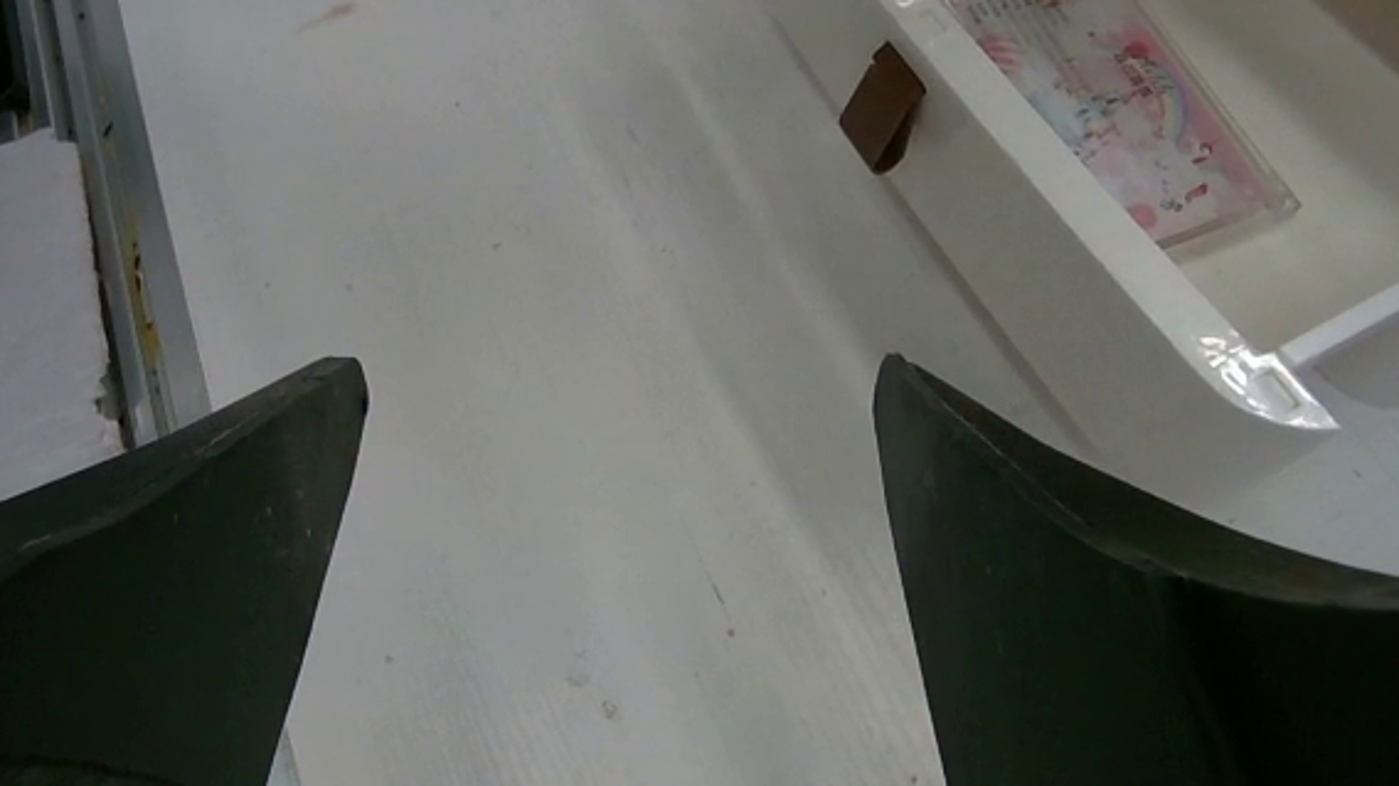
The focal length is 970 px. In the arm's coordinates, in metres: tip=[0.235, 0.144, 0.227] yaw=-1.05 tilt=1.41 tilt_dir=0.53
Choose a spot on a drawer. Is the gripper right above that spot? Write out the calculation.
Drawer: at (1181, 356)
Spot straight below the gripper: (697, 630)
Gap right in the picture ≈ 0.115 m
Gap up in the picture ≈ 0.029 m
Picture right, in the arm's axes = (cos(yaw), sin(yaw)) = (cos(-1.05), sin(-1.05)) = (0.498, -0.867)
Picture up, in the arm's axes = (-sin(yaw), cos(yaw)) = (0.867, 0.498)
Move = gap right · picture right + gap up · picture up = 0.115 · (0.498, -0.867) + 0.029 · (0.867, 0.498) = (0.082, -0.085) m
New position = tip + move = (0.235, 0.144) + (0.082, -0.085) = (0.317, 0.059) m
Length of the move = √(0.082² + (-0.085)²) = 0.118 m
Lined up (within 0.02 m)? 0.118 ≥ 0.02, so no
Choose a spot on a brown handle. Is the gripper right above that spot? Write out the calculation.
Brown handle: at (885, 104)
Spot straight below the gripper: (697, 630)
Gap right in the picture ≈ 0.064 m
Gap up in the picture ≈ 0.121 m
Picture right, in the arm's axes = (cos(yaw), sin(yaw)) = (cos(-1.05), sin(-1.05)) = (0.498, -0.867)
Picture up, in the arm's axes = (-sin(yaw), cos(yaw)) = (0.867, 0.498)
Move = gap right · picture right + gap up · picture up = 0.064 · (0.498, -0.867) + 0.121 · (0.867, 0.498) = (0.137, 0.005) m
New position = tip + move = (0.235, 0.144) + (0.137, 0.005) = (0.372, 0.149) m
Length of the move = √(0.137² + 0.005²) = 0.137 m
Lined up (within 0.02 m)? 0.137 ≥ 0.02, so no
